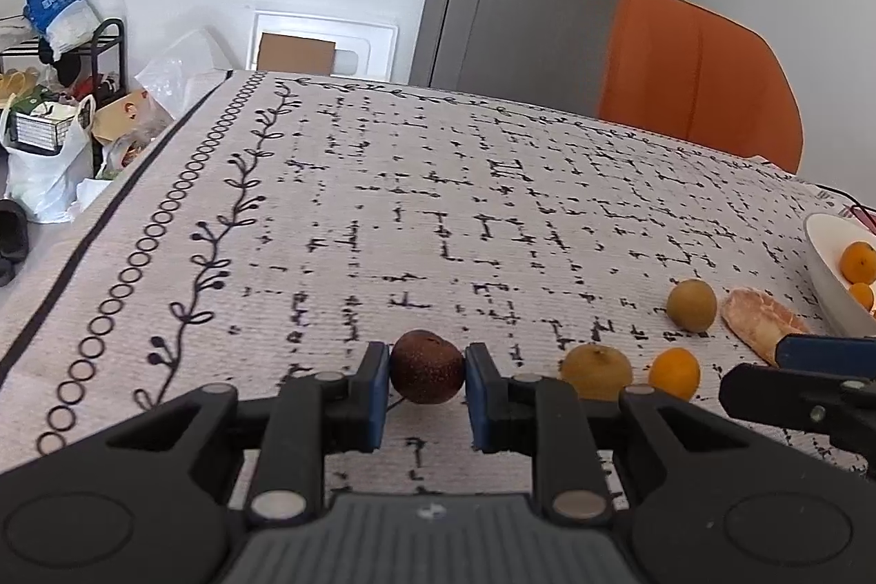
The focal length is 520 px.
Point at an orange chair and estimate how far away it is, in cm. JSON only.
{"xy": [698, 77], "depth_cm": 77.0}
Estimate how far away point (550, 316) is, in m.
0.223
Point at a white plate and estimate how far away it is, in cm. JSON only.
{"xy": [839, 299], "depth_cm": 24.4}
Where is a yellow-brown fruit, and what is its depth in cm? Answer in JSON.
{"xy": [596, 370], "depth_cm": 17.8}
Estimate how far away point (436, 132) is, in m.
0.372
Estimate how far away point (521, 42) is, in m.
1.602
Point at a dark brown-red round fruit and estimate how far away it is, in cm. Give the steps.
Location: (427, 368)
Endpoints: (426, 330), (426, 405)
Size in the image = 405 - 330 = 75 px
True size ≈ 2.2 cm
Depth = focal length · true size / size in the image = 520 · 2.2 / 75 = 15.3 cm
